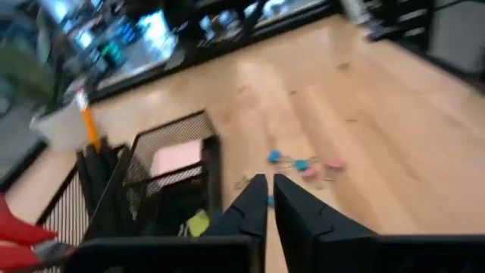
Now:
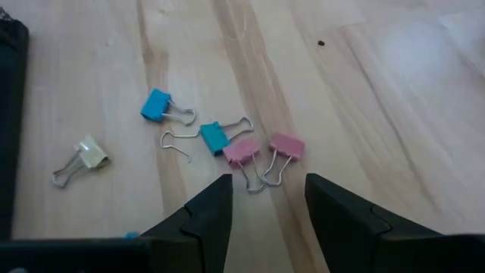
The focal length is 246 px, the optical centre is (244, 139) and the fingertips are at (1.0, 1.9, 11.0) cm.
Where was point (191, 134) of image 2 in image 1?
[289, 165]
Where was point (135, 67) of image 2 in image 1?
[263, 144]
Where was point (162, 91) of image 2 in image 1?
[275, 150]
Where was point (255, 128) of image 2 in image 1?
[319, 160]
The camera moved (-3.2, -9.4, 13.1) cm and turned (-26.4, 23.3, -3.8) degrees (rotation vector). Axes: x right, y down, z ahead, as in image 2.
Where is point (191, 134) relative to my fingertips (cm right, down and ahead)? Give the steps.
Same point in image 1: (289, 165)
Lens distortion: small
Without the rotation = (289, 165) rotated by (26.4, -23.3, 3.8) degrees = (187, 45)
Shift in y = 45 - 134 = -89 px
Pixels from centre = 45 - 139 = -94 px
Depth = (focal length * move down - pixels from centre * move ahead) / shift = (246 * (-9.4) - (-94) * 13.1) / (-89) = (-2312.4 - (-1231.4)) / (-89) = -1081 / (-89) = 12.1 cm
Right of the camera = (x - centre x) * depth / focal length = (191 - 244) * 12.1 / 246 = -2.6 cm
Down from the camera = (y - centre y) * depth / focal length = (134 - 139) * 12.1 / 246 = -0.2 cm
From the fingertips = (right, down, depth) - fingertips = (-2.6, -0.2, 12.1) - (1.0, 1.9, 11.0) = (-3.6, -2.1, 1.1) cm
Between the fingers? no
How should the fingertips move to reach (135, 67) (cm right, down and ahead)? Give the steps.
Same point in image 1: (263, 144)
Lens distortion: small
Without the rotation = (263, 144) rotated by (26.4, -23.3, 3.8) degrees = (158, 16)
Shift in y = 16 - 67 = -51 px
Pixels from centre = 16 - 139 = -123 px
Depth = (focal length * move down - pixels from centre * move ahead) / shift = (246 * (-9.4) - (-123) * 13.1) / (-51) = (-2312.4 - (-1611.3)) / (-51) = -701.1 / (-51) = 13.7 cm
Right of the camera = (x - centre x) * depth / focal length = (135 - 244) * 13.7 / 246 = -6.1 cm
Down from the camera = (y - centre y) * depth / focal length = (67 - 139) * 13.7 / 246 = -4.0 cm
From the fingertips = (right, down, depth) - fingertips = (-6.1, -4.0, 13.7) - (1.0, 1.9, 11.0) = (-7.1, -5.9, 2.7) cm
Between the fingers? no
